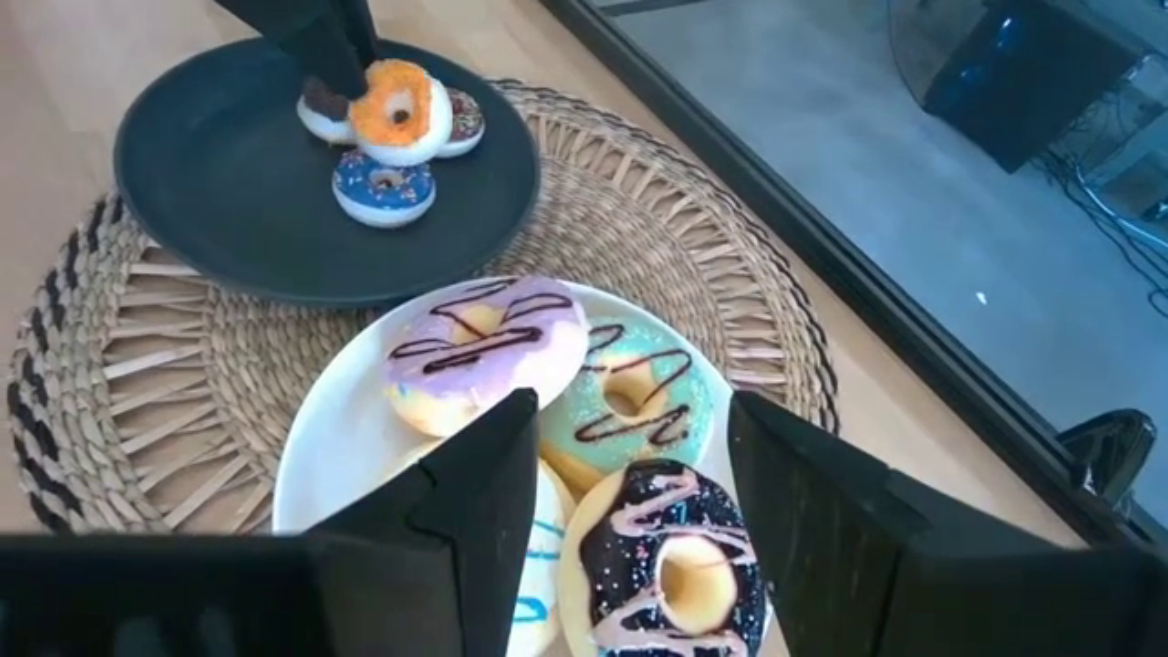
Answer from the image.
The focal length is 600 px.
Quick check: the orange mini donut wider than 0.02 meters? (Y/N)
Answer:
Y
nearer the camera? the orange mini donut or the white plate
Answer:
white plate
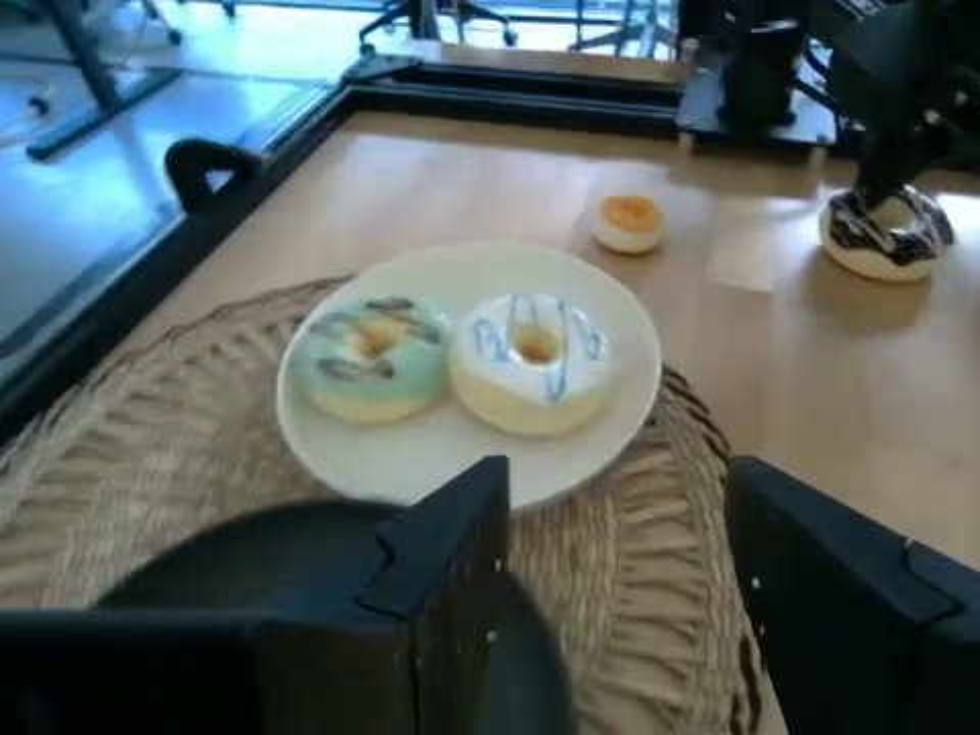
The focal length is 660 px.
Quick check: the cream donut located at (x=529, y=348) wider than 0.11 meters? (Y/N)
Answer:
N
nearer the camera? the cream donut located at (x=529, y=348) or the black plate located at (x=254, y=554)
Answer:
black plate
